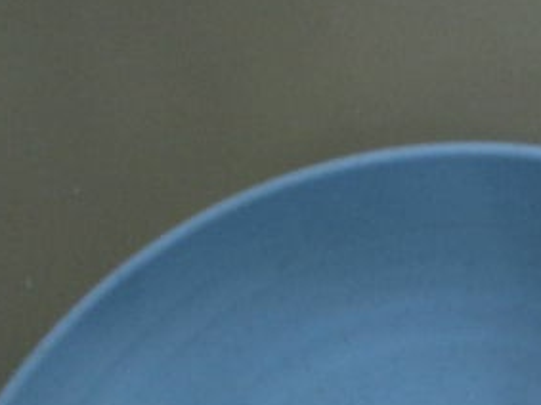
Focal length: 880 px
Measured from the camera, point [461, 295] is 8in away.
The image puts point [280, 39] at a depth of 9in.
Along the camera's viewing axis, point [73, 367] is 8in out.
From the viewpoint of this photo, point [205, 386] is 8in away.
In this image, the depth of point [501, 295] is roughly 7in.
From the lens, point [85, 73] is about 9in away.
